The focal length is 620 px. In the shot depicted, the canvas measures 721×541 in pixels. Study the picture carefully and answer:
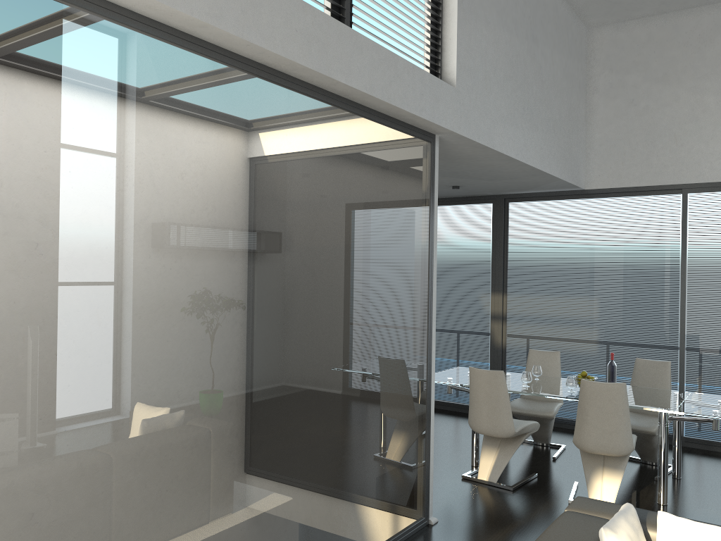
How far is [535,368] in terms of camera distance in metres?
5.94

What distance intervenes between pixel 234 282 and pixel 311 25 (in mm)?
1272

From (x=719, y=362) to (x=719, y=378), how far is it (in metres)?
0.16

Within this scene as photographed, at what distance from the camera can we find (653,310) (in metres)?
6.62

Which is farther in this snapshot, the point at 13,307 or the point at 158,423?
the point at 158,423

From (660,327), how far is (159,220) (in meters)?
5.74

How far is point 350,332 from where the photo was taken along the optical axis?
3531 mm

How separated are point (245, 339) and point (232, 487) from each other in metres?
0.65

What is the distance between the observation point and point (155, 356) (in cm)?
244

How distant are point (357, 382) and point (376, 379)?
202 millimetres

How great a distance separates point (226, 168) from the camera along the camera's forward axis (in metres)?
2.73

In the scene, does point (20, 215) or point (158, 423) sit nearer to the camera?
point (20, 215)

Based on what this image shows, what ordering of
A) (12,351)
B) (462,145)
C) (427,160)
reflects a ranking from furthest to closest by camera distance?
(462,145)
(427,160)
(12,351)

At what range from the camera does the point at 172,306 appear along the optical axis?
8.21 feet

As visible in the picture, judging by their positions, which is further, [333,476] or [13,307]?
[333,476]

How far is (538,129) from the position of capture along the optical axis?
567 cm

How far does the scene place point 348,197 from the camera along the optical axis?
3.50 metres

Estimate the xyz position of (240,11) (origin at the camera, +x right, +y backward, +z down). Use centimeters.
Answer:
(-50, -258, -107)

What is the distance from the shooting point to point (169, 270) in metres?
2.49

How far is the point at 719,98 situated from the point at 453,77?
361 cm

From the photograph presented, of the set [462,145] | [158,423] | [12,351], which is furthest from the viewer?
[462,145]

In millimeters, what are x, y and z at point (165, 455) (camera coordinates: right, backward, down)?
(-776, -2481, 734)

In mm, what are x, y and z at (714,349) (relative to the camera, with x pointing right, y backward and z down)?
(3551, -6266, 795)
